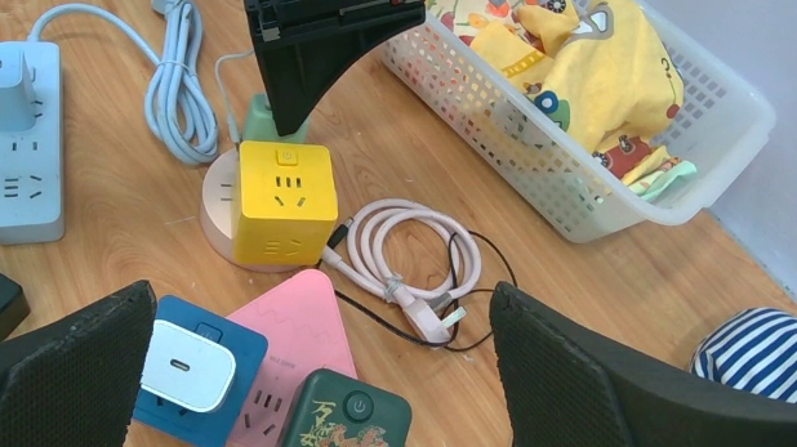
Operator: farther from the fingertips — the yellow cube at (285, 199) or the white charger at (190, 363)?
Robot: The yellow cube
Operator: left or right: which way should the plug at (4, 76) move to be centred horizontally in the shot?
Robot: Right
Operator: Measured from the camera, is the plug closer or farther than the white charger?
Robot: Farther
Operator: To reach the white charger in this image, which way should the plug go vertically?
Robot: Down
